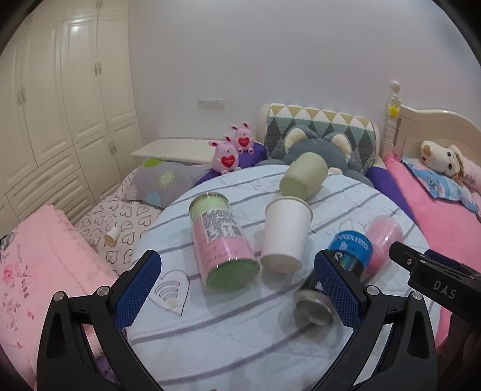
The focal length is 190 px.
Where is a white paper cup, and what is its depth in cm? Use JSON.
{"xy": [288, 215], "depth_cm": 23.2}
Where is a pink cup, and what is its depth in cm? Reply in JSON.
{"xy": [383, 231], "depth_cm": 19.3}
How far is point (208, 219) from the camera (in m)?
0.226
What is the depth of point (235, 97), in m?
1.168
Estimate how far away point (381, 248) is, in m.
0.180
